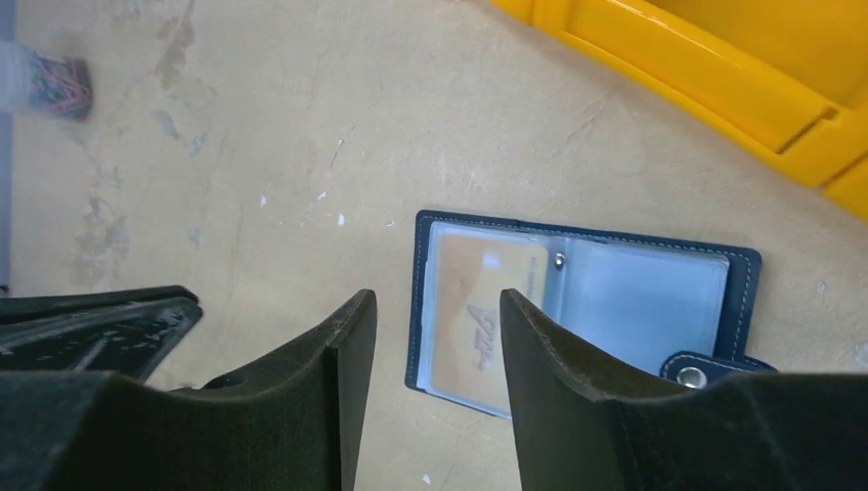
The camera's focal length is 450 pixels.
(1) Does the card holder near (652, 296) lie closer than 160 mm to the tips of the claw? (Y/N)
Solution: Y
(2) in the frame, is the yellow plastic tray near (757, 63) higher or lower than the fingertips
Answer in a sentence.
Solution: In the frame, the yellow plastic tray near (757, 63) appears higher than the fingertips.
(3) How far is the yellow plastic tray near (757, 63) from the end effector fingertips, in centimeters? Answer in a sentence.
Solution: From the end effector fingertips to the yellow plastic tray near (757, 63) it is 12.4 cm.
